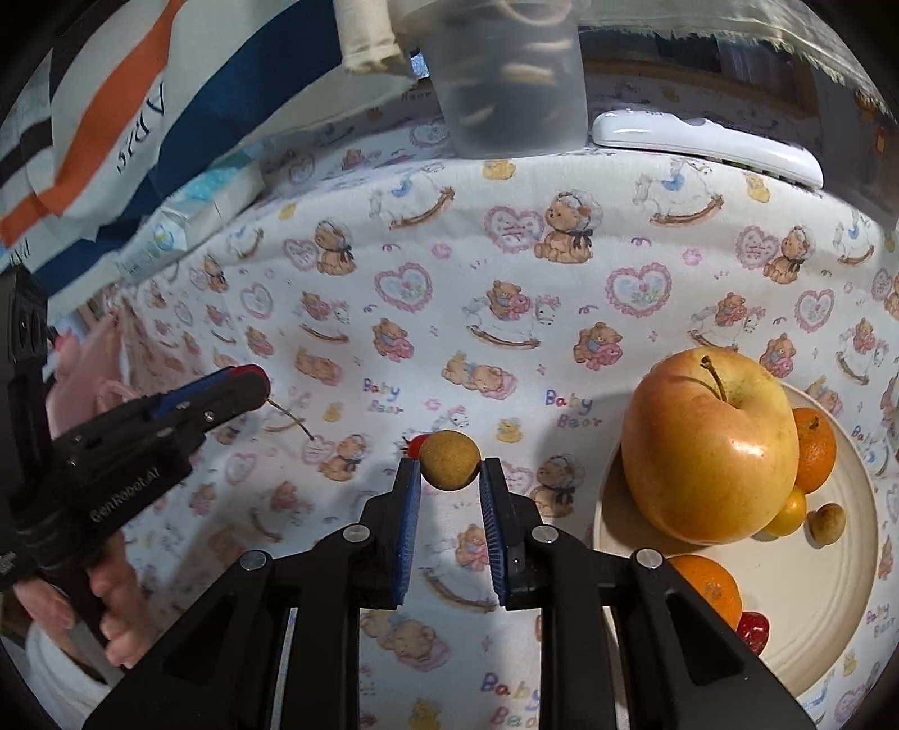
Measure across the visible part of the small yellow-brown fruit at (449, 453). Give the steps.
True size ≈ 2.2 cm
Endpoints: (449, 430), (449, 490)
Size in the image = 490 − 430 = 60 px
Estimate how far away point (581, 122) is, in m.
0.129
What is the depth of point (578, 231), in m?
0.147
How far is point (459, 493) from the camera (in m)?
0.184
